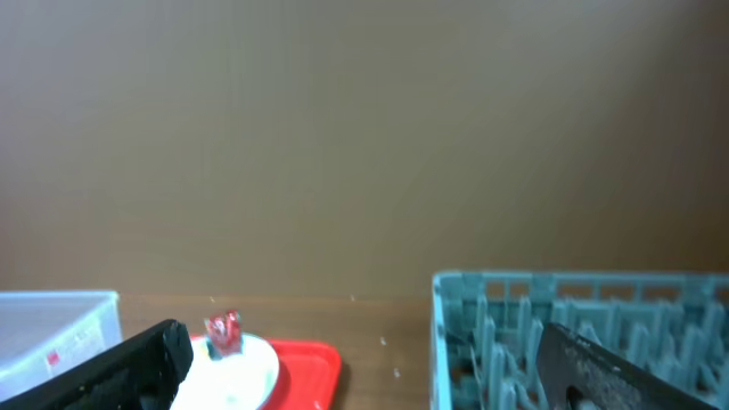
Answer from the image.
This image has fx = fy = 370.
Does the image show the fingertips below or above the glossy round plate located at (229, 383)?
above
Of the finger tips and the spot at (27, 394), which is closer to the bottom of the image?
the spot at (27, 394)
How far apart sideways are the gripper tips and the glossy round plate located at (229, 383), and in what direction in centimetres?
left: 16.6
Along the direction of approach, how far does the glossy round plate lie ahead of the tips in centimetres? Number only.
25.3
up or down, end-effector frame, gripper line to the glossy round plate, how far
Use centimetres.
down: 32.4
